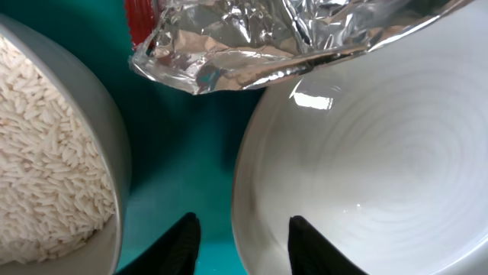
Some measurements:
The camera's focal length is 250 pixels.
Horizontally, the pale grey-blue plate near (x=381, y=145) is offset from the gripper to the right.
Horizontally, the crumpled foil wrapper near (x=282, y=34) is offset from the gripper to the right.
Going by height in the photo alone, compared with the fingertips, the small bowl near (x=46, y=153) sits higher.
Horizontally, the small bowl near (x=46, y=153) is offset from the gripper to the left.
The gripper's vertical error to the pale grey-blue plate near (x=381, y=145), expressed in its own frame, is 1.5 centimeters up.
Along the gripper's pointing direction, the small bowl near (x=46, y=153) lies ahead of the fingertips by 1.4 centimeters.
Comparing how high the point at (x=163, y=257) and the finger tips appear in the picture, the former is lower.
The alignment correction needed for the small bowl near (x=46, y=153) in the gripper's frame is 7.8 centimeters left and 2.4 centimeters up.
